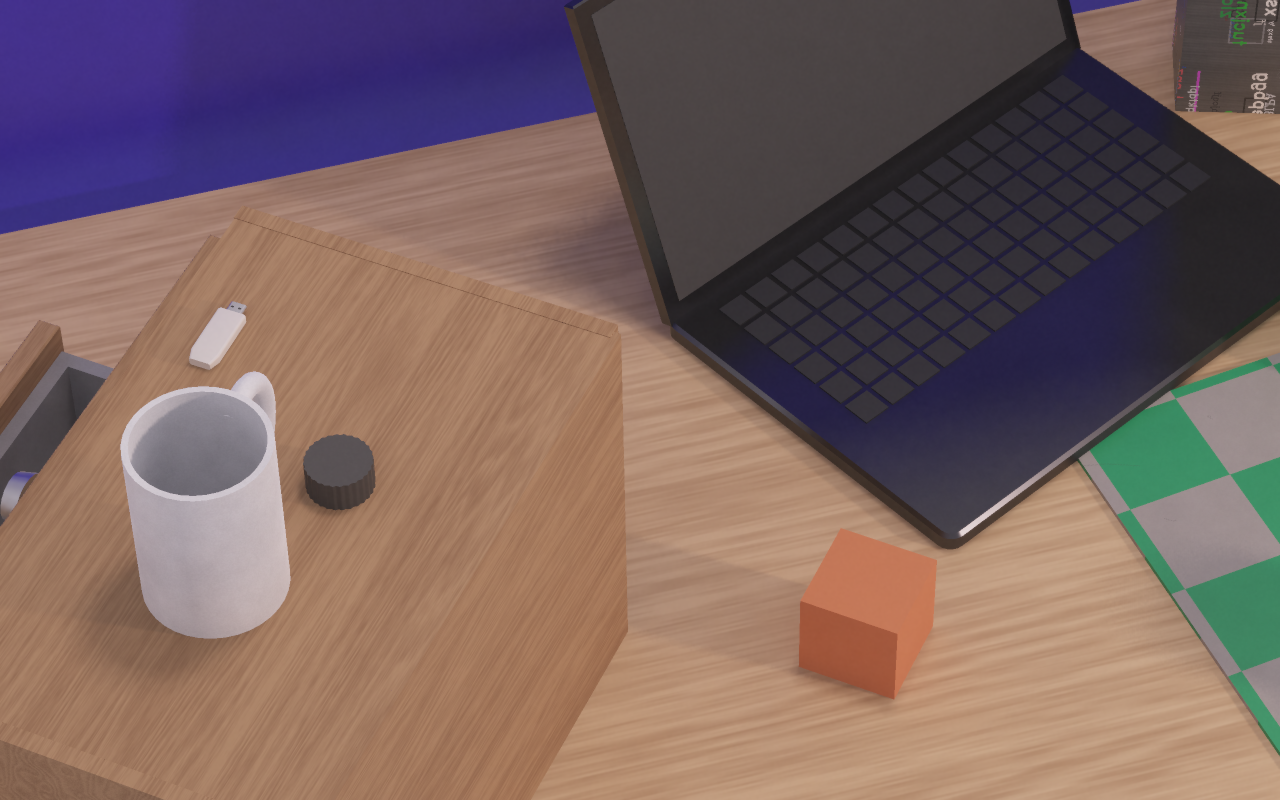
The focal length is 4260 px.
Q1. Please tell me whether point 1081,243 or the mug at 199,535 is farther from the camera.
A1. Point 1081,243.

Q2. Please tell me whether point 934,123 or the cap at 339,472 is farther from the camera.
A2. Point 934,123.

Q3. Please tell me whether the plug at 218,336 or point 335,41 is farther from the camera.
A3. Point 335,41.

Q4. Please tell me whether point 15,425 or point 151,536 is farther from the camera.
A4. Point 15,425.

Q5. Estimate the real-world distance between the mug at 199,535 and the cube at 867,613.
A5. Approx. 1.3 feet.

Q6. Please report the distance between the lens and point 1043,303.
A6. Approx. 7.4 feet.

